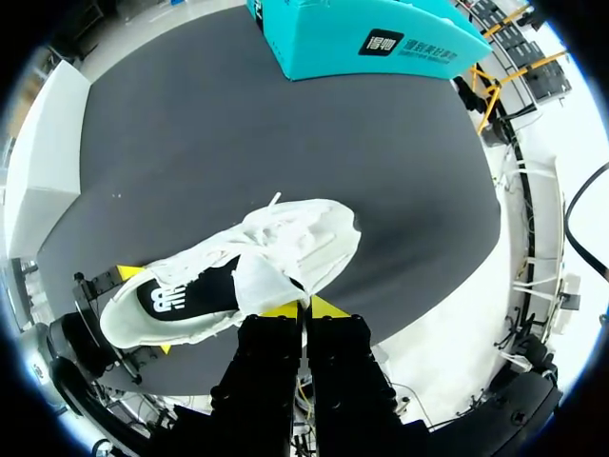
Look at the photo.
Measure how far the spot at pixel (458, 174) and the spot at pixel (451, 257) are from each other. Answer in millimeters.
148
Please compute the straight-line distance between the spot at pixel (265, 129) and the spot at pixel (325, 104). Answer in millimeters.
91
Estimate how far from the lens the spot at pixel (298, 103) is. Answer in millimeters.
235
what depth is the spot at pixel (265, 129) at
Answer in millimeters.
230
